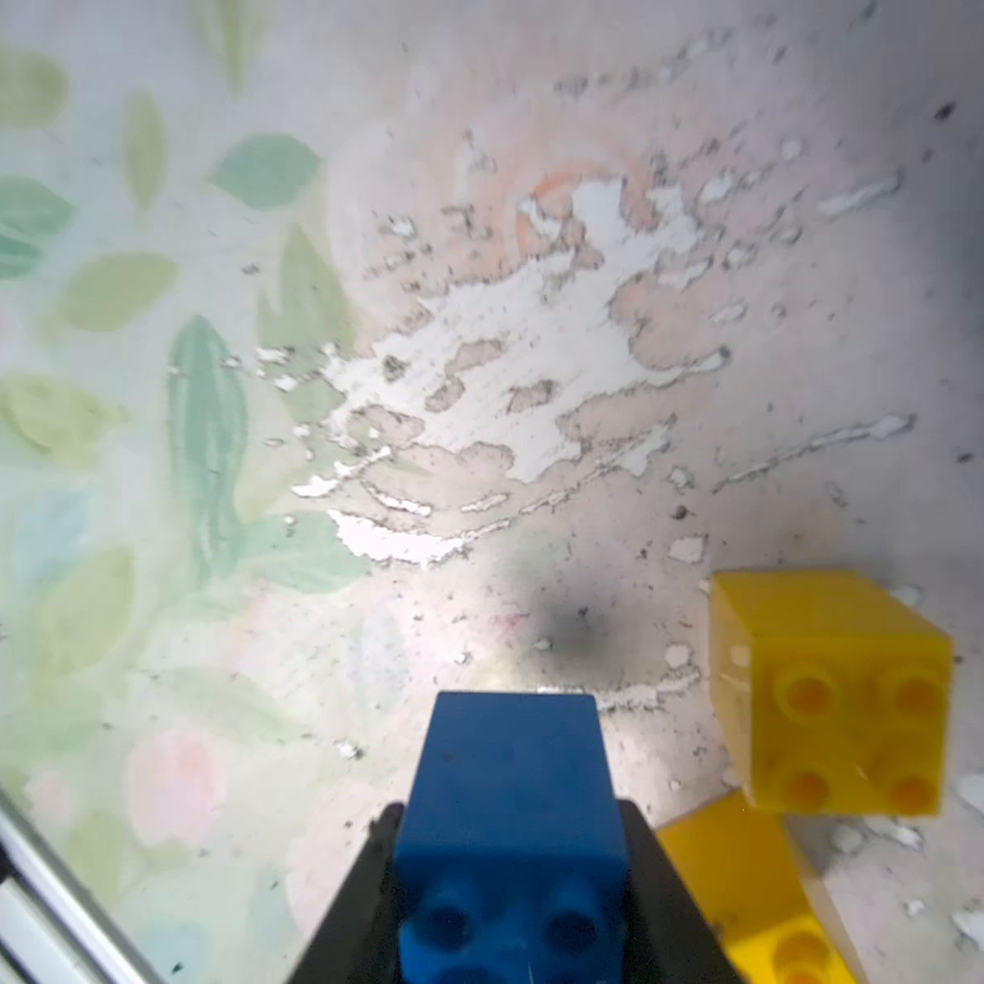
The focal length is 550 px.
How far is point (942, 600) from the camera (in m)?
0.121
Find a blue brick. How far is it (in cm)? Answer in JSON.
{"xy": [513, 863], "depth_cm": 7.0}
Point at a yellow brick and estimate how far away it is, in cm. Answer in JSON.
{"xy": [830, 664], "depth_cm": 9.2}
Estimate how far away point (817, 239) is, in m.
0.113
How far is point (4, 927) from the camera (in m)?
0.190
